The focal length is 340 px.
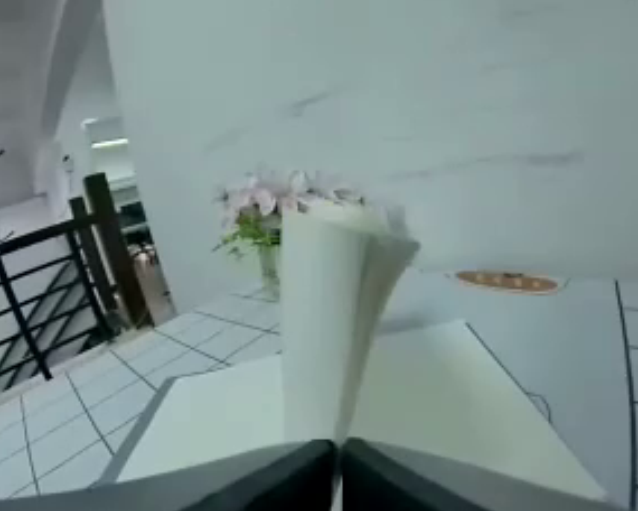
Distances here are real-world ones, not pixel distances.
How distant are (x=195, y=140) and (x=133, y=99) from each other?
50.3cm

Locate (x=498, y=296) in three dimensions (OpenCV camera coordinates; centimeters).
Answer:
(20.2, 4.6, 34.8)

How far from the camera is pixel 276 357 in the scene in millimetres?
326

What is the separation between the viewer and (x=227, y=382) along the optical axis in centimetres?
29.8

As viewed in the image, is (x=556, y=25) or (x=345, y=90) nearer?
(x=556, y=25)

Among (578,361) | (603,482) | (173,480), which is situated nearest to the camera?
(173,480)

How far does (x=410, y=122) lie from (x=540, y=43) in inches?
7.76

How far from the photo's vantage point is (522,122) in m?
0.349

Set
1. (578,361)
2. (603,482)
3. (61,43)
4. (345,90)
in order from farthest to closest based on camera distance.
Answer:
1. (61,43)
2. (345,90)
3. (578,361)
4. (603,482)

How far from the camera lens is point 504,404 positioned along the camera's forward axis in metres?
0.193

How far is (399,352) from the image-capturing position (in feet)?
0.956

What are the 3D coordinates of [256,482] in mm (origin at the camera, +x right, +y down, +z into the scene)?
(-17, 59, 76)

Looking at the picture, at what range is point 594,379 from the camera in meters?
0.190

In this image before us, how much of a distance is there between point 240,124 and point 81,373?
1.876 ft

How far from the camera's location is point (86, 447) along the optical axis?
23.8 cm

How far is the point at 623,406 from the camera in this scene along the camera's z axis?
0.519ft

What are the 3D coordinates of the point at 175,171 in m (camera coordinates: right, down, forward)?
(-0.449, -0.265, 1.006)

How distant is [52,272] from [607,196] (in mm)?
2878

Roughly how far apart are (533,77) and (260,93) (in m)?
0.501

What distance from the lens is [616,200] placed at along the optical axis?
29.5 cm

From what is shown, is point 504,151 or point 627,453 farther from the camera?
point 504,151

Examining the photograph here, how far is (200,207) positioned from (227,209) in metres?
0.541
